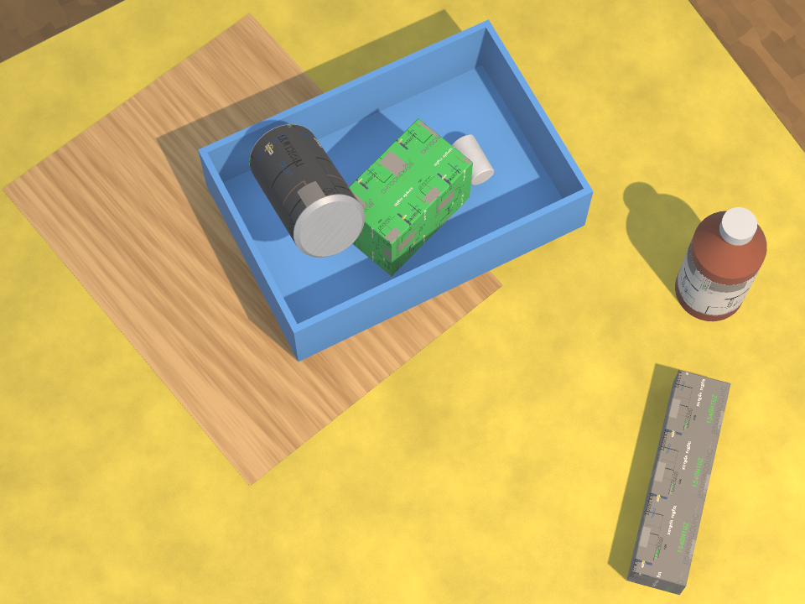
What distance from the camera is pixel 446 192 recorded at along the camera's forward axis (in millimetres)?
1565

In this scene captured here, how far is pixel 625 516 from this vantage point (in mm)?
1531

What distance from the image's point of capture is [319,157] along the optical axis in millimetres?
1523

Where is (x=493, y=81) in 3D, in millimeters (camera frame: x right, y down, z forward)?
(88, -214, 1680)

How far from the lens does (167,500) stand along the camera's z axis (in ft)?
5.032

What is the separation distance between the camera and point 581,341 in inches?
62.62

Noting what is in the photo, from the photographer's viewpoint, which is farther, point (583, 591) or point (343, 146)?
point (343, 146)

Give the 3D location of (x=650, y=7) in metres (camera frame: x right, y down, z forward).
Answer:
(0.246, -0.292, 1.720)

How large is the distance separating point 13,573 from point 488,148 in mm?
588

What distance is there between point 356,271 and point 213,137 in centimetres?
19.8

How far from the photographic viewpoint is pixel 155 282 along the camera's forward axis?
1609 millimetres

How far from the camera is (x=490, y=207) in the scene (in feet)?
5.365

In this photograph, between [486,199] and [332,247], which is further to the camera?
[486,199]

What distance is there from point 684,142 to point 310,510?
507mm

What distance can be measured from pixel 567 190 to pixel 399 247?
17.3cm

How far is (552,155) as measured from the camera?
1609 millimetres

